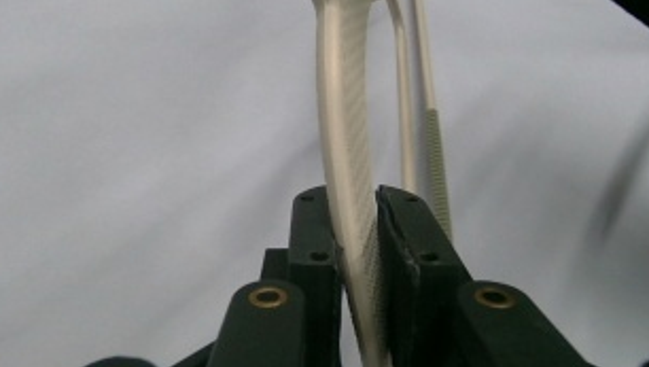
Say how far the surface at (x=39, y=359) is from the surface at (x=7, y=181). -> About 2.3 inches
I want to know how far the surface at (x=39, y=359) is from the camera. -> About 4.8 inches
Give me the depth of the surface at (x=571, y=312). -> About 7.8 inches
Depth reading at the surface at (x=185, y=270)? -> About 5.8 inches
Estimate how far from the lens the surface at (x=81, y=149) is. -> About 6.2 inches
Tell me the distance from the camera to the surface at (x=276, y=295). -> About 2.9 inches
